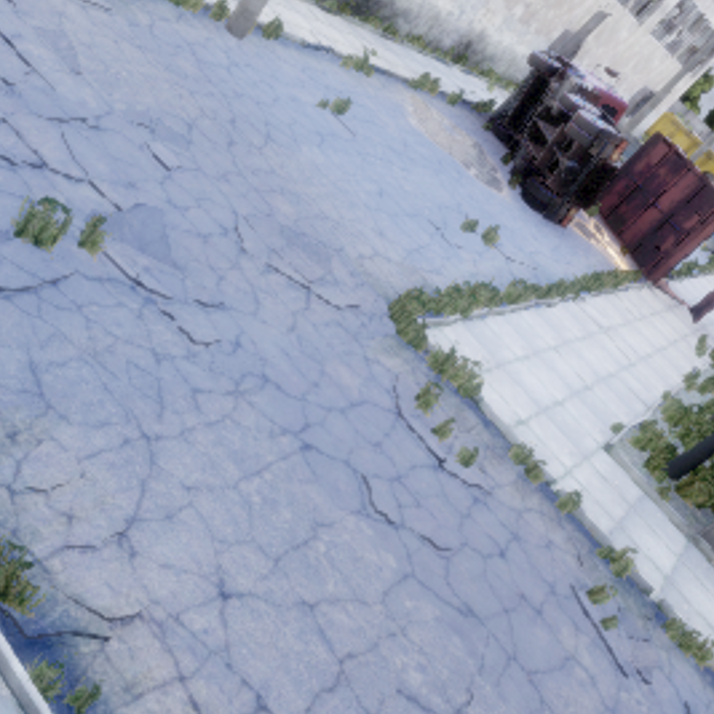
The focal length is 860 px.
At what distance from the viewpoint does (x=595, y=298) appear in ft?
75.6

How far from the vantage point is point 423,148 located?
2261 cm

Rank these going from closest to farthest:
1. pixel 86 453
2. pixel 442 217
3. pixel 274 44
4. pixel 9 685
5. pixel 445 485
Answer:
pixel 9 685 < pixel 86 453 < pixel 445 485 < pixel 442 217 < pixel 274 44

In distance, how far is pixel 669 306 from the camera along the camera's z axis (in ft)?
94.9

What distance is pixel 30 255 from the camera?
26.2 feet

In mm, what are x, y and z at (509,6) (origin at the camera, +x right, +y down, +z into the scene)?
(5775, -13915, 37462)

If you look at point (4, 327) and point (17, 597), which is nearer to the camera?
point (17, 597)

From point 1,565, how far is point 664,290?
2773 centimetres

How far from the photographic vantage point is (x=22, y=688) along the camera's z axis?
4660mm

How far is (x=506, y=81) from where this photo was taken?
42562mm

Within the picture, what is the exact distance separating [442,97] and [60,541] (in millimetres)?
26295

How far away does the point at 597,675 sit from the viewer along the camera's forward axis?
377 inches

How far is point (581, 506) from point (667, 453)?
411cm

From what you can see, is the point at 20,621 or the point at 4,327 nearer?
the point at 20,621

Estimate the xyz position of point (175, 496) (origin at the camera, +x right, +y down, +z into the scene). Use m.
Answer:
(-1.55, 1.18, 6.98)

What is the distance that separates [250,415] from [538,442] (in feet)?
20.0

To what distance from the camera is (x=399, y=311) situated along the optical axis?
1282 cm

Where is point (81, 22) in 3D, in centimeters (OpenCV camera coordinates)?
(-435, -516, 1334)

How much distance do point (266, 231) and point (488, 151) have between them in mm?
17348

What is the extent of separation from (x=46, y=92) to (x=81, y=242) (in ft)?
10.2

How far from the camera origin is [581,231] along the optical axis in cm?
2866

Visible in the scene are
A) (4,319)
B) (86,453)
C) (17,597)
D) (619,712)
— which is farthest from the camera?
(619,712)

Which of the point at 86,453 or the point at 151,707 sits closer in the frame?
the point at 151,707
